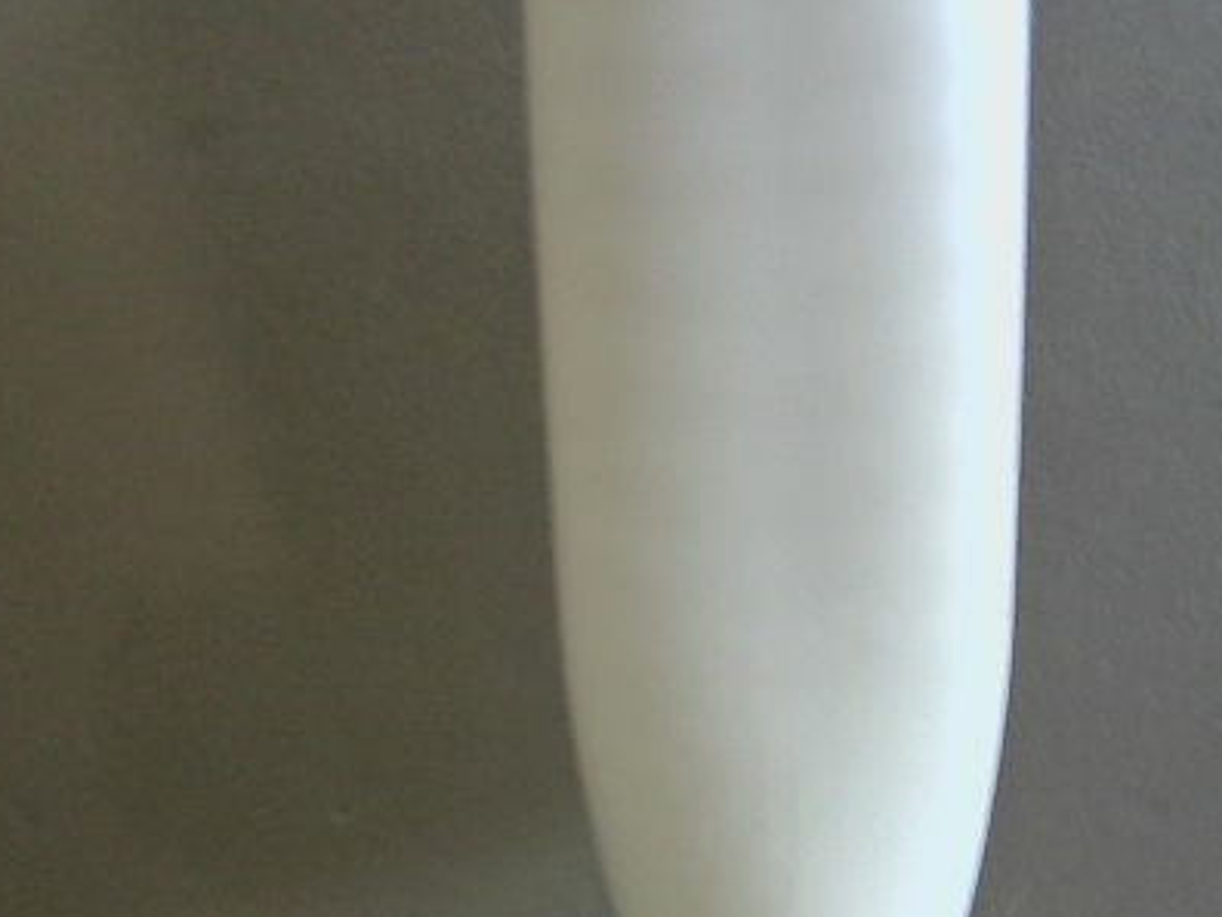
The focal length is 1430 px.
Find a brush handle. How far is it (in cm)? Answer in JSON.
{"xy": [779, 35], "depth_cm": 10.2}
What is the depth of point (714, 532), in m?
0.106
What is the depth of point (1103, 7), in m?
0.177
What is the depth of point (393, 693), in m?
0.195
